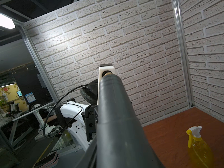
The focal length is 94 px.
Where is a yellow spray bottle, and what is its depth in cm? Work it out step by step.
Pixel: (198, 148)
Opposite edges: (188, 152), (207, 145)
Apparent size = √((207 − 188)² + (152 − 145)²) = 20 px
Real size ≈ 9.2 cm
Distance = focal length × real size / apparent size = 94 × 9.2 / 20 = 43.2 cm
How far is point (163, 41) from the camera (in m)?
0.716
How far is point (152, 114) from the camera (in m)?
0.831
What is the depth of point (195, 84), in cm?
75.2
